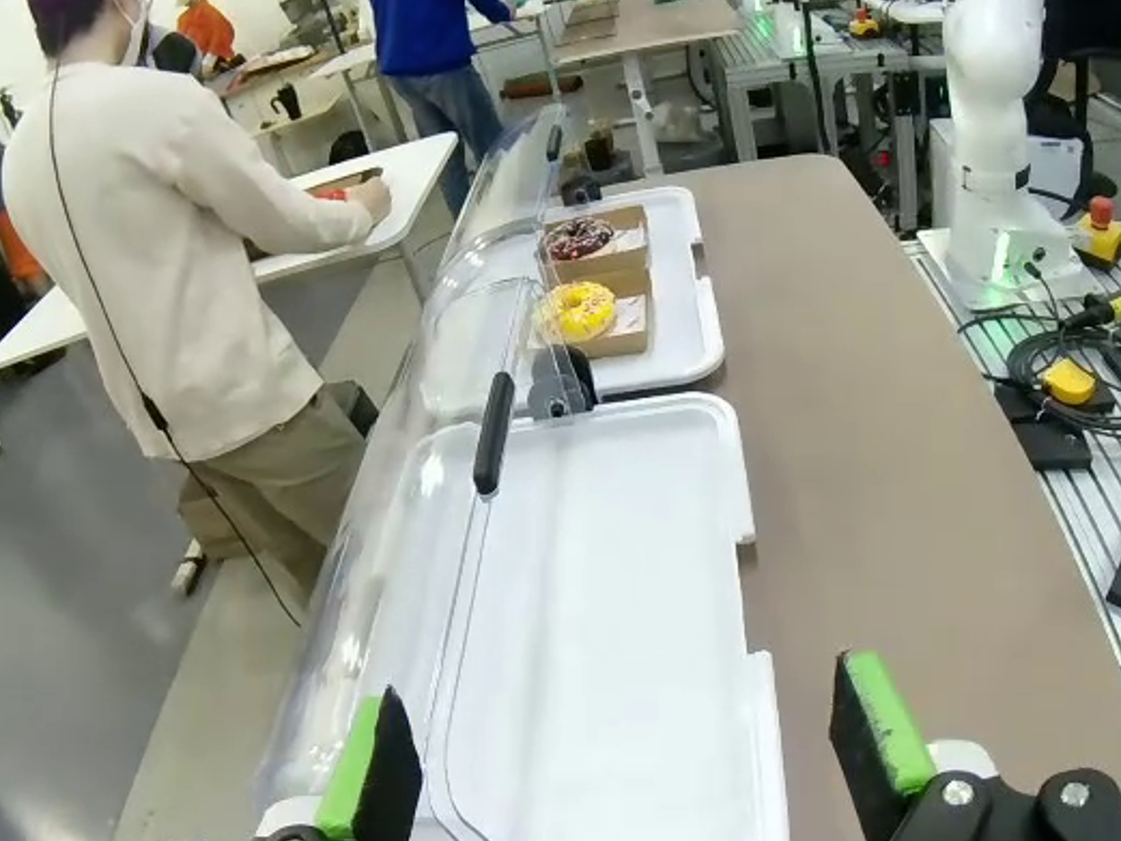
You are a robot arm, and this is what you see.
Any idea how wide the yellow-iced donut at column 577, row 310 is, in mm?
About 64 millimeters.
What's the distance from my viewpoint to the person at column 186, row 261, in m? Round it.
About 0.89 meters.
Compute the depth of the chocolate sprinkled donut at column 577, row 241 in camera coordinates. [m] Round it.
About 0.94 meters.
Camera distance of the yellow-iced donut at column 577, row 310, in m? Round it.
About 0.83 meters.
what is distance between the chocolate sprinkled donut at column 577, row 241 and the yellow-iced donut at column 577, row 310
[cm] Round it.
About 16 centimeters.
